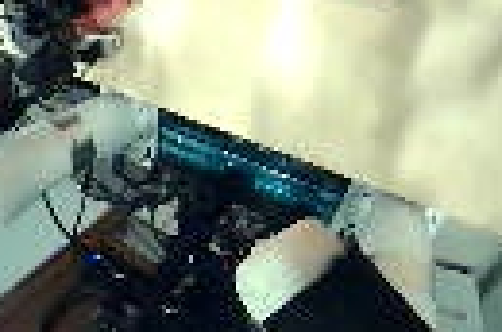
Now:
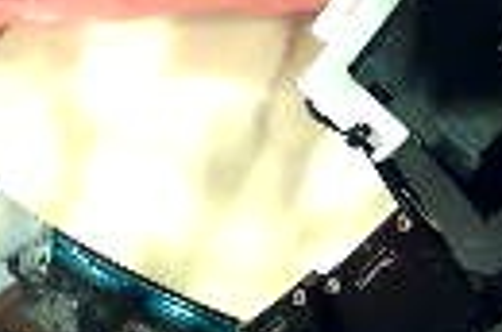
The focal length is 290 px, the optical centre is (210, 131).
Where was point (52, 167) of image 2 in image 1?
[160, 50]
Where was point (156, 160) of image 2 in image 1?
[265, 19]
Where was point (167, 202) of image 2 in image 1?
[278, 59]
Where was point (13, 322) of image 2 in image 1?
[109, 244]
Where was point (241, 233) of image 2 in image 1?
[352, 81]
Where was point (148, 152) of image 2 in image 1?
[257, 12]
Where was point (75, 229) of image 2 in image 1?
[185, 107]
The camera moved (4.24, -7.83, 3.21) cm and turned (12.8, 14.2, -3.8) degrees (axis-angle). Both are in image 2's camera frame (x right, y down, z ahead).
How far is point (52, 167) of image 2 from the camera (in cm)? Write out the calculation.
In image 1: (160, 50)
Lens distortion: too large to triangulate
Depth: about 33.7 cm
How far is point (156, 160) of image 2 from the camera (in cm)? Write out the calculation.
In image 1: (265, 19)
Lens distortion: too large to triangulate
Depth: about 29.0 cm
